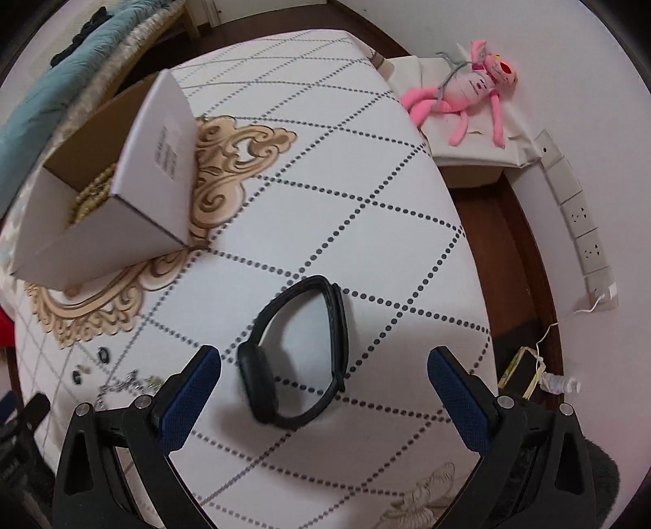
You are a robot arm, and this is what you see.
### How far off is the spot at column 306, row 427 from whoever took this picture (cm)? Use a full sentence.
Along the camera's viewing axis, the spot at column 306, row 427 is 12.1 centimeters out.

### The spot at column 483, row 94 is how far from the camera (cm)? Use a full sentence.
The camera is separated from the spot at column 483, row 94 by 40.7 centimeters.

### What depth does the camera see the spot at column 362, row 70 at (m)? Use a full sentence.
The spot at column 362, row 70 is at a depth of 0.183 meters.

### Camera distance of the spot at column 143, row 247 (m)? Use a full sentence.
The camera is separated from the spot at column 143, row 247 by 0.128 meters.

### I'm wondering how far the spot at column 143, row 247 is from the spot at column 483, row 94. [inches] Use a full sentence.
The spot at column 483, row 94 and the spot at column 143, row 247 sit about 28.9 inches from each other.

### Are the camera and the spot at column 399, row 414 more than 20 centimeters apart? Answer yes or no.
No.

